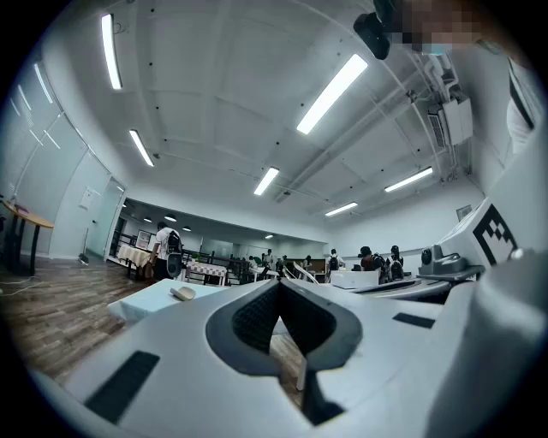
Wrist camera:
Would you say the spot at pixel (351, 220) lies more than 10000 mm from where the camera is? no
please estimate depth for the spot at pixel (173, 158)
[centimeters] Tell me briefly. From the lens, the spot at pixel (173, 158) is about 328.2 cm away.
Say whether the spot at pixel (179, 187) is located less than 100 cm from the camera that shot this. no
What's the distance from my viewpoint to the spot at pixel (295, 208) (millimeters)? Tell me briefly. Along the camera's viewing axis, the spot at pixel (295, 208) is 5253 mm out.
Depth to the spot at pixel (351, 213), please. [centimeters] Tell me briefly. The depth of the spot at pixel (351, 213) is 434.7 cm.
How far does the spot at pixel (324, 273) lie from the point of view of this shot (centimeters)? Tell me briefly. In camera coordinates, the spot at pixel (324, 273) has a depth of 536.3 cm.
